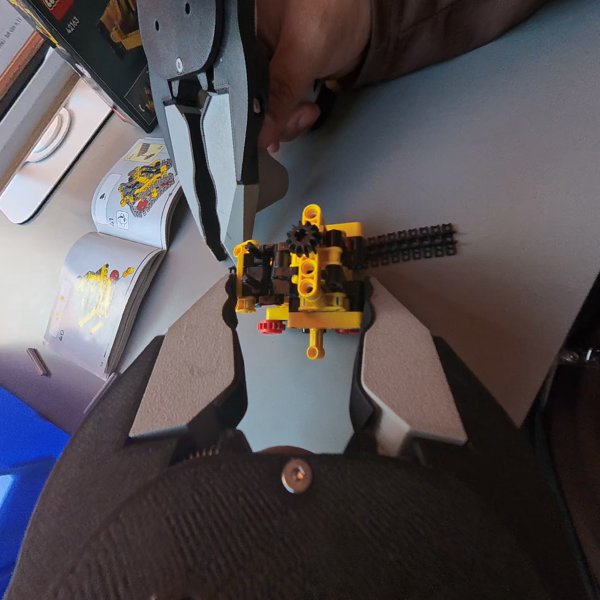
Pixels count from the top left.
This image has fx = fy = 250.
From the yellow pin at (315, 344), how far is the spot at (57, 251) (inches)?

~12.6in

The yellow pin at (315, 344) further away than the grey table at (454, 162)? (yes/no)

no

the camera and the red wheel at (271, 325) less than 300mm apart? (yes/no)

yes

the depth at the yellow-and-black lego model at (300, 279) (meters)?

~0.105m

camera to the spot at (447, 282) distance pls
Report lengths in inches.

~6.0in

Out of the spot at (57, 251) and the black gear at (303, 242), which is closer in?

the black gear at (303, 242)

